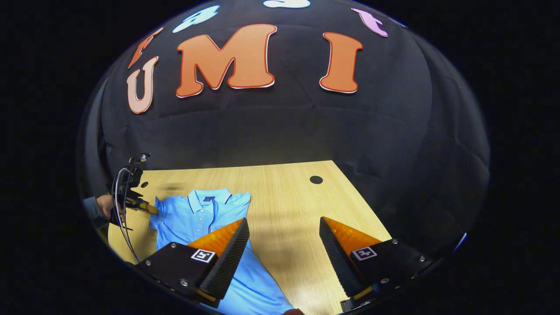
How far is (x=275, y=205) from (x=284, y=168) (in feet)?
0.76

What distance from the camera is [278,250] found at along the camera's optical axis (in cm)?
27.4

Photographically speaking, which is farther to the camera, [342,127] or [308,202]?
[342,127]

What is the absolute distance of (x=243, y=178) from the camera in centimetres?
54.8

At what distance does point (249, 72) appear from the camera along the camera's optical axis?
359 mm

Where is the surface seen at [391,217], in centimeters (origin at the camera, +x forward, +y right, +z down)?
(58.1, 66.4, 38.3)

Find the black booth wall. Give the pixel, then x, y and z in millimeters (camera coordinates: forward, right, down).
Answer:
[280,126], at (513, -2, -146)

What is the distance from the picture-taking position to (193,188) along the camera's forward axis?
47.8 cm

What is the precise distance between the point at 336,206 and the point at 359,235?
340mm

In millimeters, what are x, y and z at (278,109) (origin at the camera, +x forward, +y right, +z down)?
(465, -8, -205)

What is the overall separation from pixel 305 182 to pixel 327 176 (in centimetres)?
10.4

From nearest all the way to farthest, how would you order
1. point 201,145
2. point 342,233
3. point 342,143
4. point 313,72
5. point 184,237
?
point 342,233 < point 184,237 < point 313,72 < point 201,145 < point 342,143

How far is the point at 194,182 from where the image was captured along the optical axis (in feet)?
1.66

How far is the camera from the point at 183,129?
45.6cm

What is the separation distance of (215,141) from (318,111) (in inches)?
16.62

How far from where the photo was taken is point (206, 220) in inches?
13.80

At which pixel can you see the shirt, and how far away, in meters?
(197, 214), 0.365 meters

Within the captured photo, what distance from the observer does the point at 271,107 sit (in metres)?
0.46

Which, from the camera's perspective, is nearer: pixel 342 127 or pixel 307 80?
pixel 307 80
